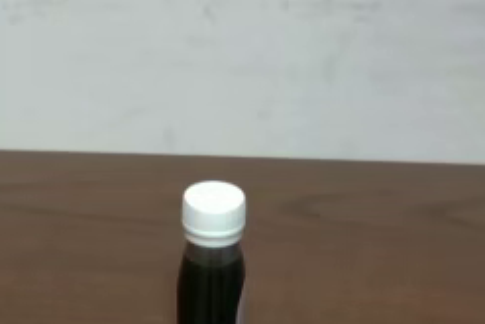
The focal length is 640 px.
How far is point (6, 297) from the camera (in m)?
0.424
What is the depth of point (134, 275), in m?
0.446
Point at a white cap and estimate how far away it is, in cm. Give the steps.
Pixel: (215, 203)
Endpoints: (214, 181), (214, 246)
Apparent size = 246 - 181 = 65 px
True size ~ 3.1 cm
Depth = focal length * true size / apparent size = 640 * 3.1 / 65 = 30.5 cm
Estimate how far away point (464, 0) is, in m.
0.531
